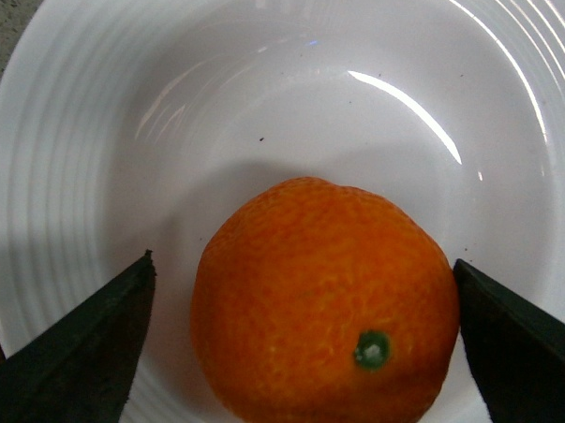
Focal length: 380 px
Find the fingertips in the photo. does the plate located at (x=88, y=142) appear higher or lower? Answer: higher
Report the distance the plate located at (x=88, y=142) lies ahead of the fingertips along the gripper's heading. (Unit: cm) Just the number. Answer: 2.1
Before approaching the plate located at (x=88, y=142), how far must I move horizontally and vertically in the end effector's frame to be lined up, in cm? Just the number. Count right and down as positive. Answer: [-6.0, -2.9]
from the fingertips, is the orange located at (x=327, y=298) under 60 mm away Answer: yes
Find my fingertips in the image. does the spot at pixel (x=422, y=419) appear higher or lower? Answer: lower
